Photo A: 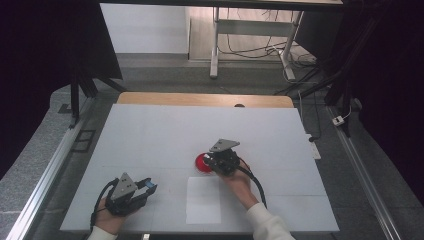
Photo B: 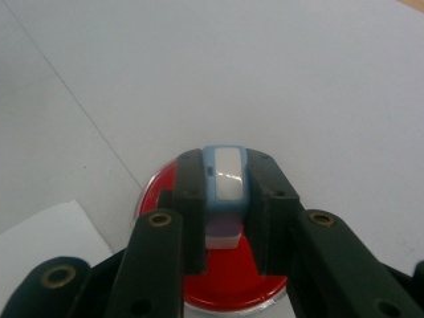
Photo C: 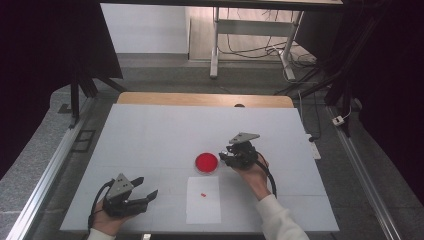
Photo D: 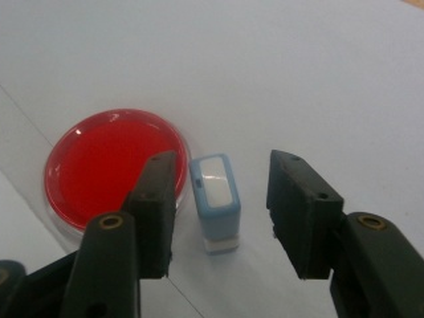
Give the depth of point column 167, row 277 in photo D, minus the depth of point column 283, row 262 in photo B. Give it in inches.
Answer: 2.3
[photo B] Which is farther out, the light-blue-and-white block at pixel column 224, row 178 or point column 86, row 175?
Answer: point column 86, row 175
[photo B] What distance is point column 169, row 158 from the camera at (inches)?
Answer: 6.5
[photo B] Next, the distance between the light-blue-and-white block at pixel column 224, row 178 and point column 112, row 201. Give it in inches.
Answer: 3.2
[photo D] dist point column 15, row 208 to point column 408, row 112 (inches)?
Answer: 9.7
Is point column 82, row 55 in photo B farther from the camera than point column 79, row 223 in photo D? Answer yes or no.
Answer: yes
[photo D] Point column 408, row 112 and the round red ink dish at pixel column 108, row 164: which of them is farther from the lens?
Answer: point column 408, row 112
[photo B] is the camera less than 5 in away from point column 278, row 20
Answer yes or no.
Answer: no
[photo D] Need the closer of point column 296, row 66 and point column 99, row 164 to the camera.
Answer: point column 99, row 164
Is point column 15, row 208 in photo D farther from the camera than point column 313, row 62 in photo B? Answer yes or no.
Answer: no
